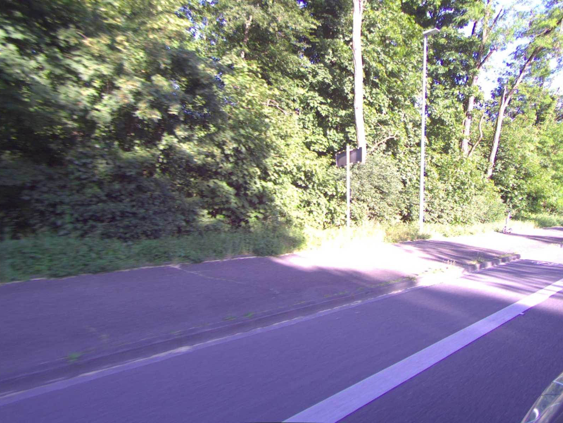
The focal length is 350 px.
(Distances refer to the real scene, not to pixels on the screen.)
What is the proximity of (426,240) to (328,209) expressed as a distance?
153 inches

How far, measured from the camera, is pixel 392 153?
662 inches

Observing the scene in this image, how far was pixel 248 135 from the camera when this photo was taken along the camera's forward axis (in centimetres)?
979

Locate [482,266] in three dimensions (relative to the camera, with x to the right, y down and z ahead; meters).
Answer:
(5.31, 1.40, 9.21)

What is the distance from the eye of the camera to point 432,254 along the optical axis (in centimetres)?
1006

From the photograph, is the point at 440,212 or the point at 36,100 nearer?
the point at 36,100

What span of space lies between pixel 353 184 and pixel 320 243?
363 cm

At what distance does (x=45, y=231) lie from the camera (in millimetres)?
7544

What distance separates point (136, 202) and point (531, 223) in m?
25.2

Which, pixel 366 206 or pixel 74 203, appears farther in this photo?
pixel 366 206

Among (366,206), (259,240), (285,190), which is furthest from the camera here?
(366,206)

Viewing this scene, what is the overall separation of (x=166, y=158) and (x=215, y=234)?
2.21 meters

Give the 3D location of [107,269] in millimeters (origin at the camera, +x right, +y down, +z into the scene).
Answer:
(-3229, 1037, 6511)

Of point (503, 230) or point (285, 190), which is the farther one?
point (503, 230)

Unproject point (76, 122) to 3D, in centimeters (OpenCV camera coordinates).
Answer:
(-404, -169, 689)

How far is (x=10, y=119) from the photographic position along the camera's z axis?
632 centimetres

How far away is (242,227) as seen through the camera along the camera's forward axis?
1071cm

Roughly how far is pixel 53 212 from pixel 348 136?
1328 cm

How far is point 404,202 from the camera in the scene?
50.8ft

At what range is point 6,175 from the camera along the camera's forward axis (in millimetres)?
6771

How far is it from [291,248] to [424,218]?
849 cm

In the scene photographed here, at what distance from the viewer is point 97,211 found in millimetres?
7439

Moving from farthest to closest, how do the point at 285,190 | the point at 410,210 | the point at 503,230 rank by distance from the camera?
1. the point at 503,230
2. the point at 410,210
3. the point at 285,190
